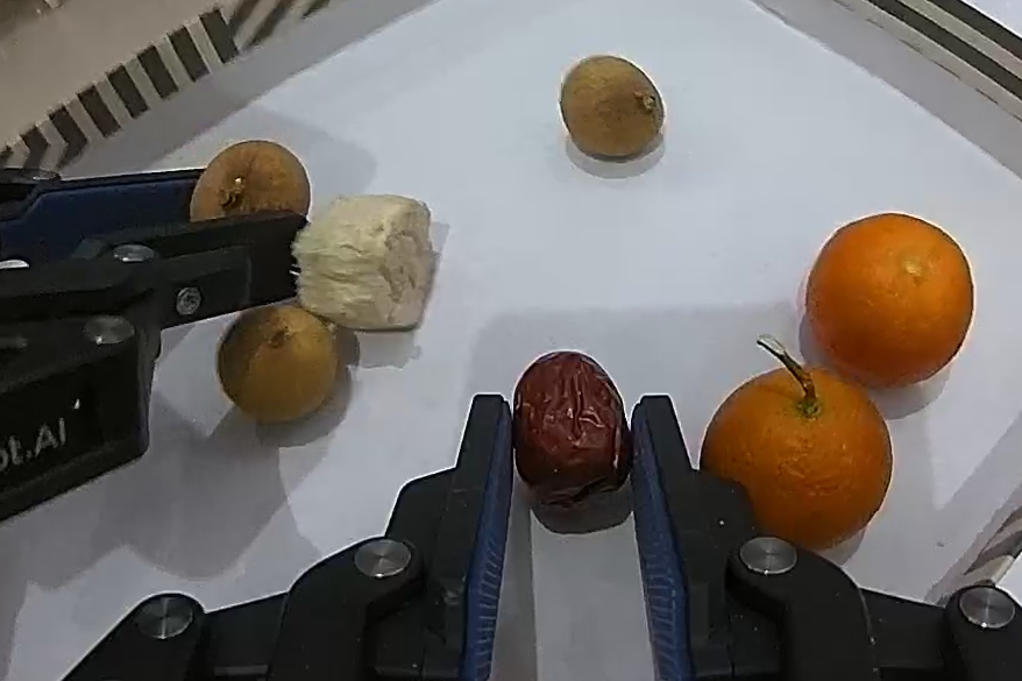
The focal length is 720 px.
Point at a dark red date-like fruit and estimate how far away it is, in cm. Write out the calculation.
Position in the image: (567, 408)
Edge pixels: (553, 352), (583, 500)
Apparent size = sqrt((583 - 553)**2 + (500 - 352)**2) = 151 px
Real size ~ 2.6 cm
Distance from the camera = focal length * real size / apparent size = 720 * 2.6 / 151 = 12.4 cm
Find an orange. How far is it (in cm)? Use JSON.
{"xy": [891, 286], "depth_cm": 11.7}
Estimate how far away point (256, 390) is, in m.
0.131
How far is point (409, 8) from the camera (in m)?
0.226
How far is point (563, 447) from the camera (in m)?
0.114
